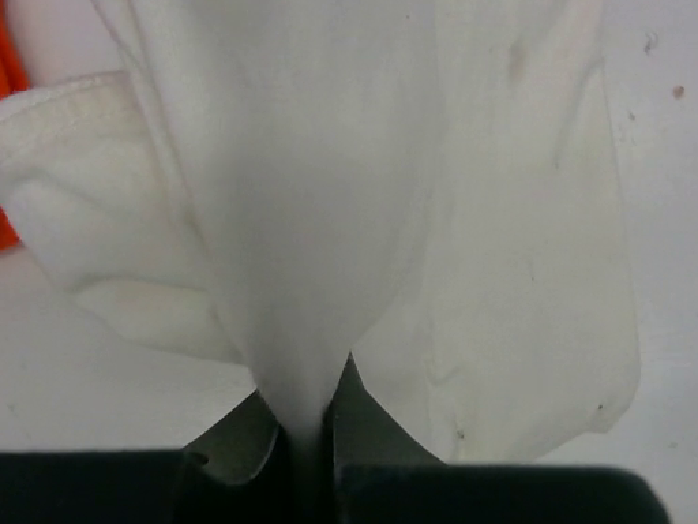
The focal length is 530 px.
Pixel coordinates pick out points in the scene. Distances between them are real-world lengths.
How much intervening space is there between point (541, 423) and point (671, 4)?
0.699 ft

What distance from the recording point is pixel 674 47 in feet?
0.861

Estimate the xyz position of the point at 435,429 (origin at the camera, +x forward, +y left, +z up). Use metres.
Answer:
(0.244, -0.040, -0.078)

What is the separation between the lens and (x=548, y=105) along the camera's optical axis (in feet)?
0.845

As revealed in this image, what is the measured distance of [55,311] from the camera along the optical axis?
0.290 m

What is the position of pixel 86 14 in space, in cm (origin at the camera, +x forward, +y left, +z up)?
(27.6, 13.5, 12.7)

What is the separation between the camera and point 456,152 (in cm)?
25.4

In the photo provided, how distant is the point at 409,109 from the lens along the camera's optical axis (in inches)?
9.57

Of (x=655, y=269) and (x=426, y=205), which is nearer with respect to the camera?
(x=426, y=205)

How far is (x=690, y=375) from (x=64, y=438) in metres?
0.346

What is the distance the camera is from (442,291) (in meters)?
0.250

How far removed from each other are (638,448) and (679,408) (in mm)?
30

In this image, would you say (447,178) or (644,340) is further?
(644,340)

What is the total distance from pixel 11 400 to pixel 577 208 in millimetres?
325

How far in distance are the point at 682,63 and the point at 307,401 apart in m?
0.265

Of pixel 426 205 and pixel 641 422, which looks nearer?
pixel 426 205

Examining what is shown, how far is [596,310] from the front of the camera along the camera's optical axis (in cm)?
26.7

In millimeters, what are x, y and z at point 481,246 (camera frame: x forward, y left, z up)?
(257, -64, 7)

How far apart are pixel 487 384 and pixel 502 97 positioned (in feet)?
0.449

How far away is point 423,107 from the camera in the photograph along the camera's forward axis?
24.7cm

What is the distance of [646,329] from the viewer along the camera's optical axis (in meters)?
0.274
